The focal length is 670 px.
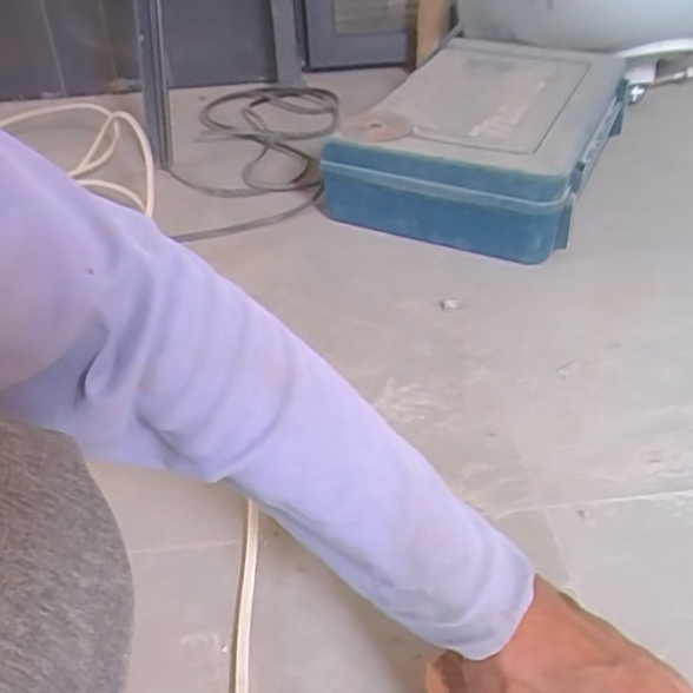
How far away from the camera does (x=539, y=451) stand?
590 mm

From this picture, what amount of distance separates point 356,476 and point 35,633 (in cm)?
18.0

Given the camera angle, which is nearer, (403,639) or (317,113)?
(403,639)

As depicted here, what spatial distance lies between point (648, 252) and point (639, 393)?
0.263 m

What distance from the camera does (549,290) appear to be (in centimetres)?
77.9

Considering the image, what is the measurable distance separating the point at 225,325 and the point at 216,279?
0.024 metres

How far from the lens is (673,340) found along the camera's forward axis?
2.292 feet

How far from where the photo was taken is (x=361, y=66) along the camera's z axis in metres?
1.376

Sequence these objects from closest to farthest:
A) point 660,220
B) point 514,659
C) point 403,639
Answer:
point 514,659
point 403,639
point 660,220

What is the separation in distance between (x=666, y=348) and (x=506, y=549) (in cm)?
43.8

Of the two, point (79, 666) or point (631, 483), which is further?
point (631, 483)

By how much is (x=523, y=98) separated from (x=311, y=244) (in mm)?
372

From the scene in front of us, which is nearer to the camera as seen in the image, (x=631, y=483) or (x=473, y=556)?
(x=473, y=556)

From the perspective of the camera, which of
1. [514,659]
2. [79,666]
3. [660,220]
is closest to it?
[79,666]

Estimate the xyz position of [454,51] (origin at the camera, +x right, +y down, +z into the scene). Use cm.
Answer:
(18.2, -49.9, 113.8)

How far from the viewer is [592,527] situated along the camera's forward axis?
1.741 ft

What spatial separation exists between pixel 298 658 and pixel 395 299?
41.3 centimetres

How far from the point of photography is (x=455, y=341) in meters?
0.708

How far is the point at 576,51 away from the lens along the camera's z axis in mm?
1055

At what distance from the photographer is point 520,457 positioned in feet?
1.927

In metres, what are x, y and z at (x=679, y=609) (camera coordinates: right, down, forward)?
(0.234, 0.185, 0.474)

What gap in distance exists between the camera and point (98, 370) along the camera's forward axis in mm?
251

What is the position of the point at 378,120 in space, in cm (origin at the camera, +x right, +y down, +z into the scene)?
(4.1, -28.4, 84.8)
